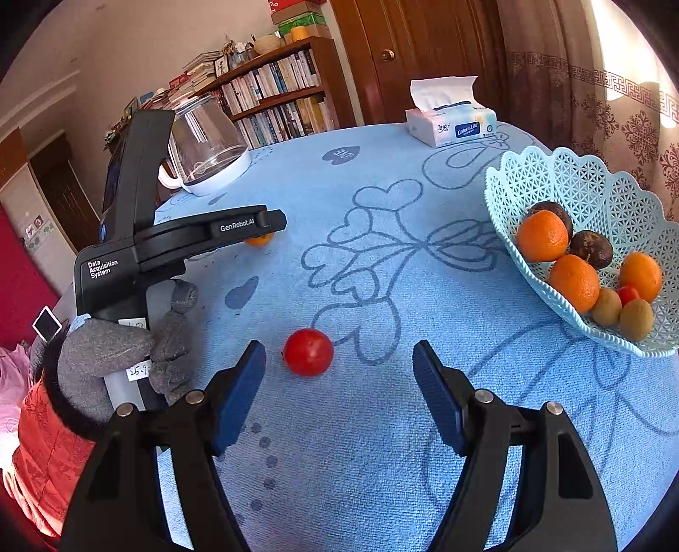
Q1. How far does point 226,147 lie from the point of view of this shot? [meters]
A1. Depth: 0.413 m.

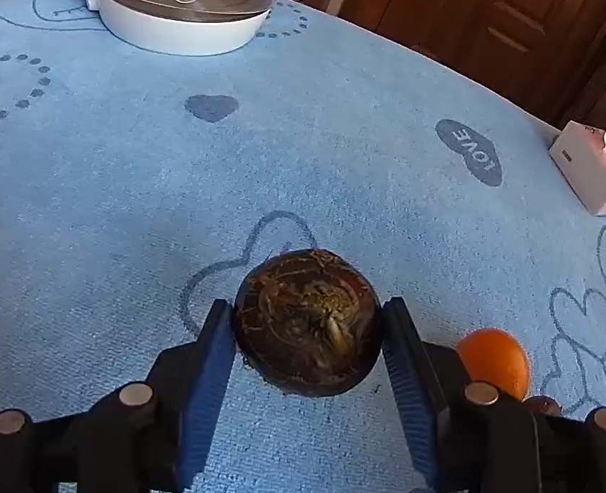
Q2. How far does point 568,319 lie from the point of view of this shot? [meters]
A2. Depth: 0.247 m.

